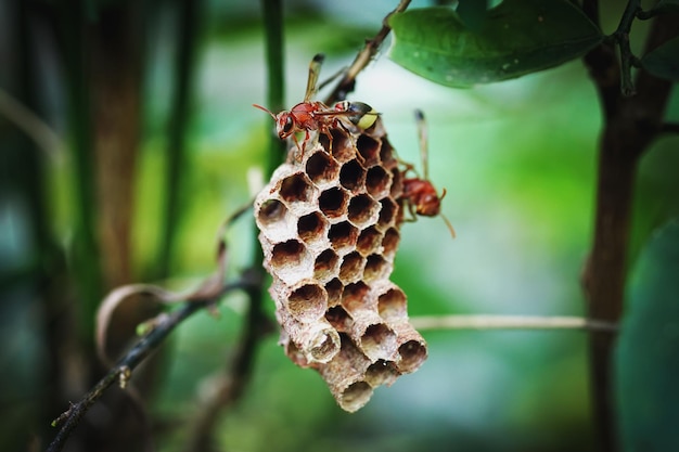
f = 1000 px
estimated 3D distance, the empty nest cell at (290, 260) to the hexagonal cell at (307, 302) = 0.007 meters
which nearer the second red wasp at (320, 113) or the thin branch at (508, 322) = the second red wasp
closer to camera (the red wasp at (423, 186) vs the hexagonal cell at (307, 302)) = the hexagonal cell
distance the thin branch at (508, 322) to the second red wasp at (320, 113) = 0.071 meters
distance camera to the paper nest comb at (340, 262) = 0.143 meters
